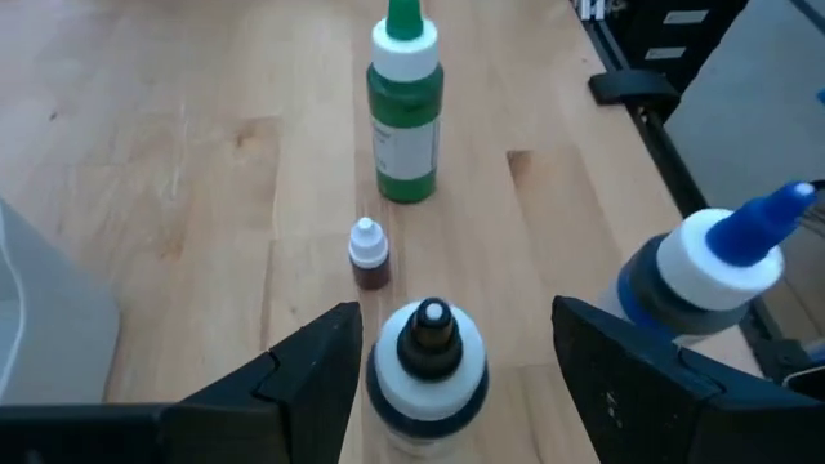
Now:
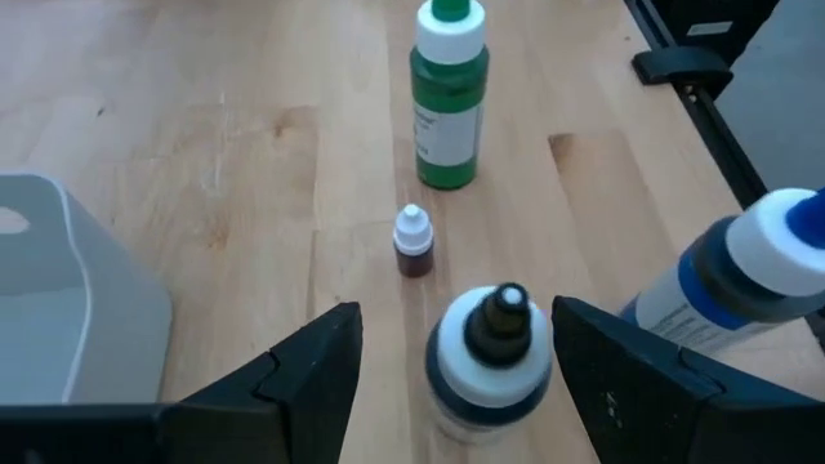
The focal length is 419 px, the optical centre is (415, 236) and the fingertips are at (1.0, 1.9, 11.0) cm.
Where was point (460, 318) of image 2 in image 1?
[394, 334]
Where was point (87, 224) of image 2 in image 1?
[24, 233]
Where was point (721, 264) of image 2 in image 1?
[653, 280]
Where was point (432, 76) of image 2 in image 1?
[388, 92]
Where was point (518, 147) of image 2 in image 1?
[478, 162]
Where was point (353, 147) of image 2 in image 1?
[315, 158]
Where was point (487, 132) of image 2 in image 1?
[445, 146]
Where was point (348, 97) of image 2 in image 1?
[312, 107]
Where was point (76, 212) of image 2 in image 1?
[12, 219]
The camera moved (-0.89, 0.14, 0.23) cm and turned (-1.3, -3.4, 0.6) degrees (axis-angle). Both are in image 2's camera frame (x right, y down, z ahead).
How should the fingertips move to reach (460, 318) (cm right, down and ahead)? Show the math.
Same point in image 1: (394, 334)
Lens distortion: small
With the camera's turn undone = (394, 334) rotated by (1.3, 3.4, -0.6) degrees = (420, 324)
Disparity in x = 420 - 460 = -40 px
Pixels from centre = 420 - 415 = 5 px
Depth = (focal length * move right - pixels from centre * move ahead) / disparity = (419 * (-0.89) - 5 * 0.23) / (-40) = (-372.91 - 1.15) / (-40) = -374.06 / (-40) = 9.4 cm
Right of the camera = (x - centre x) * depth / focal length = (460 - 415) * 9.4 / 419 = 1.0 cm
Down from the camera = (y - centre y) * depth / focal length = (318 - 236) * 9.4 / 419 = 1.8 cm
From the fingertips = (right, down, depth) - fingertips = (1.0, 1.8, 9.4) - (1.0, 1.9, 11.0) = (0.0, -0.1, -1.6) cm
If I closed now, would that point be between the fingertips? yes
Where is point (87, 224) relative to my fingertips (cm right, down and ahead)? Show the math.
Same point in image 1: (24, 233)
Lens distortion: small
With the camera's turn undone = (24, 233) rotated by (1.3, 3.4, -0.6) degrees = (68, 228)
Disparity in x = 68 - 87 = -19 px
Pixels from centre = 68 - 415 = -347 px
Depth = (focal length * move right - pixels from centre * move ahead) / disparity = (419 * (-0.89) - (-347) * 0.23) / (-19) = (-372.91 - (-79.81)) / (-19) = -293.1 / (-19) = 15.4 cm
Right of the camera ≈ -12.3 cm
Down from the camera ≈ -0.4 cm
From the fingertips = (right, down, depth) - fingertips = (-12.3, -0.4, 15.4) - (1.0, 1.9, 11.0) = (-13.3, -2.3, 4.4) cm
If I closed now, would that point be between the fingertips? no
